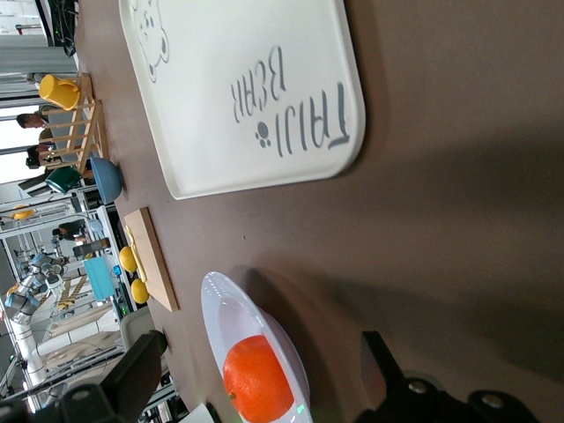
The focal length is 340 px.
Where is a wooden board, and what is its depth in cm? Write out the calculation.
Pixel: (159, 285)
Endpoints: (135, 212), (165, 307)
Apparent span = √((165 - 135)² + (307 - 212)²) = 100 px
Physical span ≈ 23.7 cm
Depth = focal length × physical span / apparent span = 340 × 23.7 / 100 = 80.6 cm
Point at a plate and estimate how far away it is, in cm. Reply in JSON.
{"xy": [233, 319], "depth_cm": 38.3}
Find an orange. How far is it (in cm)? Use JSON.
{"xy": [256, 382], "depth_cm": 28.9}
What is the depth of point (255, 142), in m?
0.266
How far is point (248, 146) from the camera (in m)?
0.277
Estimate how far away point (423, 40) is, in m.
0.137
